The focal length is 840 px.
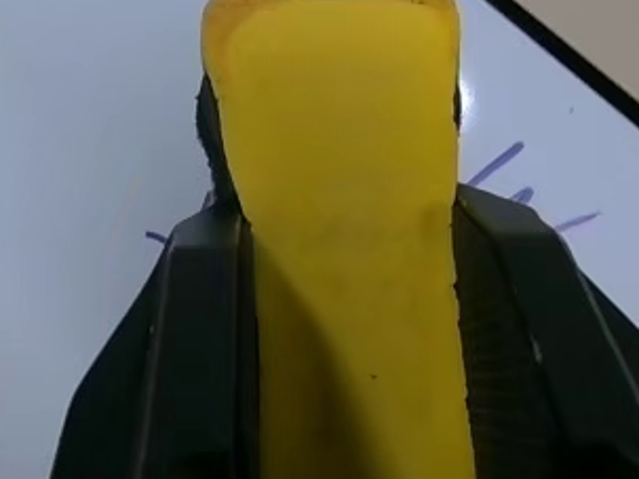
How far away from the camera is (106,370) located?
0.070 metres

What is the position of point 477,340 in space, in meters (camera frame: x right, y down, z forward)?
(0.016, 0.010, 0.086)

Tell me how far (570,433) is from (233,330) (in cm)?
2.8

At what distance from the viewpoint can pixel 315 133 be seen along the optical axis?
0.092 m

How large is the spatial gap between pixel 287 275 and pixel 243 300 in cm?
1.1

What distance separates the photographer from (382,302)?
9.0 centimetres

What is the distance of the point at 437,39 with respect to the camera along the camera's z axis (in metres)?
0.095

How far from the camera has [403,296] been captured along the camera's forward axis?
0.297 feet

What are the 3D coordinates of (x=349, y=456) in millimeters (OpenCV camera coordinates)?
(3, 22, 90)

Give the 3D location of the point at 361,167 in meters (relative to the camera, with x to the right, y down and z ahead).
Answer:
(0.005, -0.008, 0.091)

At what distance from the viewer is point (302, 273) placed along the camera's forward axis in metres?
0.090

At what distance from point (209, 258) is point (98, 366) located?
1.6 cm

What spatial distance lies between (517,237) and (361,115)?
0.022 meters

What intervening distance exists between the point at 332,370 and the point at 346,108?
2.8 cm

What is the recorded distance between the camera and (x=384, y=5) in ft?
0.310

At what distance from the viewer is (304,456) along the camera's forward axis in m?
0.090

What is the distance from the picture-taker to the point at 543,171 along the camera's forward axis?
191 mm
